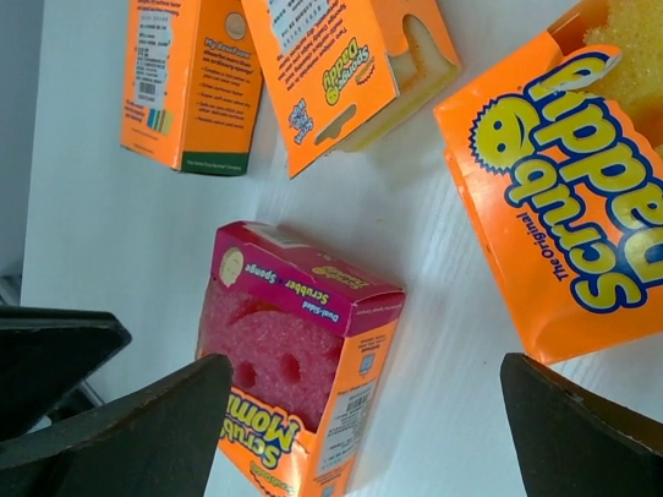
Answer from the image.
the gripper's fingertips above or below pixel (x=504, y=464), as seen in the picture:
above
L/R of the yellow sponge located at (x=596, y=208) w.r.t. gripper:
right
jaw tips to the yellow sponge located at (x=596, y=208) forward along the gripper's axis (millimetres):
36
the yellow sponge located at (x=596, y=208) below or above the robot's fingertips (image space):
above
